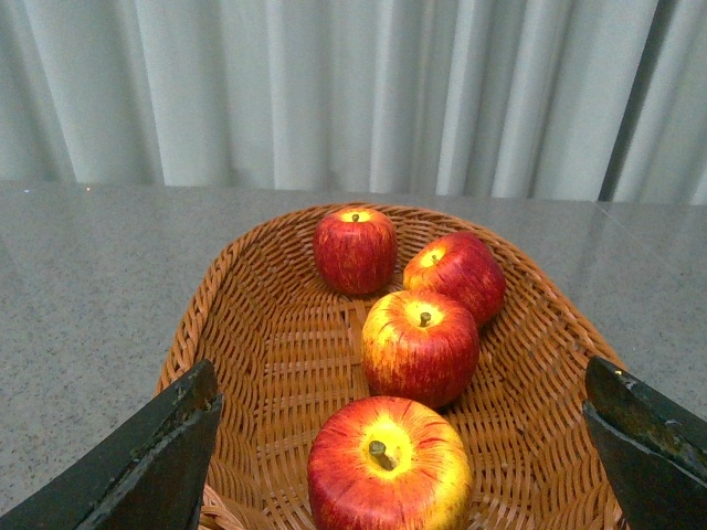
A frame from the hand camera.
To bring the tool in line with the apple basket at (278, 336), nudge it left.
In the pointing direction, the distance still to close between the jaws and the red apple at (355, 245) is 22.7 cm.
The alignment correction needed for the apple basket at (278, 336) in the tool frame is 6.5 cm to the left and 14.1 cm down.
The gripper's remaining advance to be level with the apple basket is 18.9 cm.
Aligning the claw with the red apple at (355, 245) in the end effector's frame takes 0.7 cm to the left and 8.3 cm down.
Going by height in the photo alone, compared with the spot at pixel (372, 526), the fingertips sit higher.
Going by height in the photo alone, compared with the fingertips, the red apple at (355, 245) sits higher.
